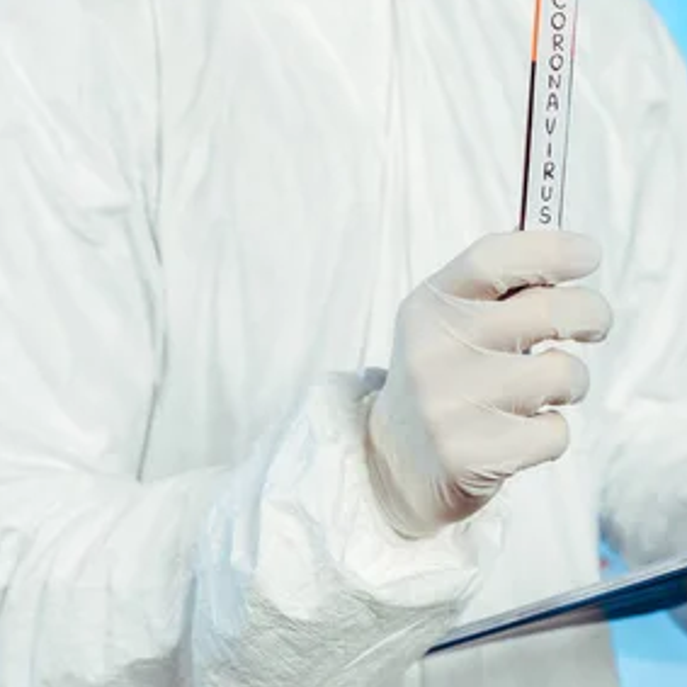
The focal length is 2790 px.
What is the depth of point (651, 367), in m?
1.49
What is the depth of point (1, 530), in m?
1.21
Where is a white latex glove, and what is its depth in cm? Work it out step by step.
Position in the image: (481, 377)
Endpoints: (396, 530), (561, 234)
Size in the image = √((561 - 396)² + (530 - 234)²) = 339 px
Real size ≈ 13.7 cm
Distance = focal length · real size / size in the image = 2790 · 13.7 / 339 = 112.8 cm
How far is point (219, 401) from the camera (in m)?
1.33
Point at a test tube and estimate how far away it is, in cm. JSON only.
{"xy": [552, 57], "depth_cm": 110.3}
